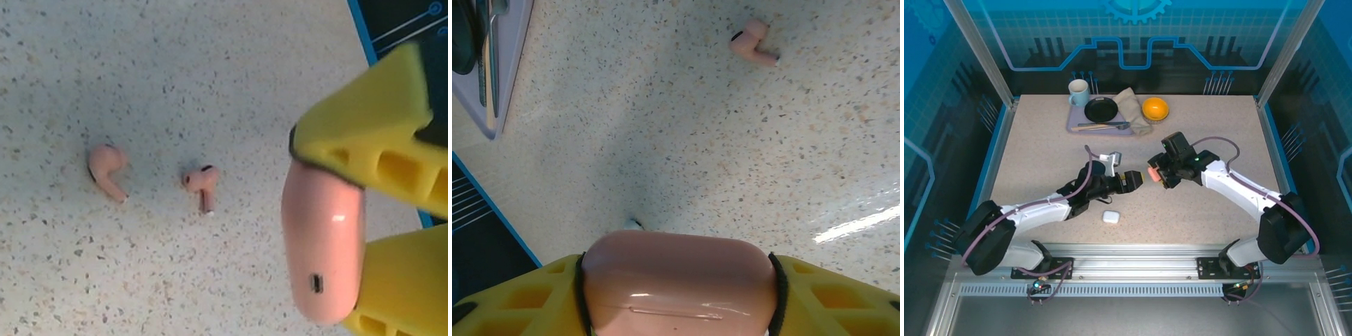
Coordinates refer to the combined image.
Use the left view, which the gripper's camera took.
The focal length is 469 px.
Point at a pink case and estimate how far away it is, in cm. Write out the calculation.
Location: (322, 243)
Edges: (285, 241), (363, 243)
Apparent span = √((363 − 285)² + (243 − 241)²) = 78 px
Physical span ≈ 2.2 cm
Depth = focal length × physical span ÷ apparent span = 469 × 2.2 ÷ 78 = 13.2 cm
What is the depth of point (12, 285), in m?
0.196
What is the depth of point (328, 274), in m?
0.130
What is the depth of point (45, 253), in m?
0.211
